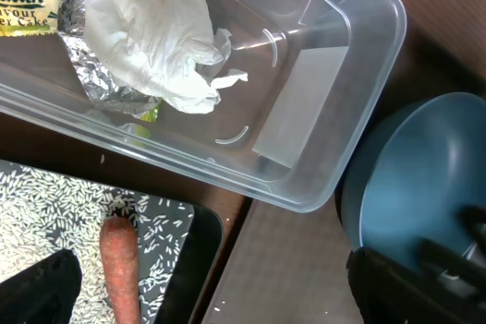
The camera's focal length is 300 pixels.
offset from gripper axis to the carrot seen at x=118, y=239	left by 6 centimeters and down by 7 centimeters
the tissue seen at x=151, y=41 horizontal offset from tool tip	left by 3 centimeters
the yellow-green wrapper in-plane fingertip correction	left by 12 centimeters and up by 7 centimeters
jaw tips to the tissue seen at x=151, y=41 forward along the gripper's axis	9 centimeters
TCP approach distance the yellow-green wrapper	12 centimeters
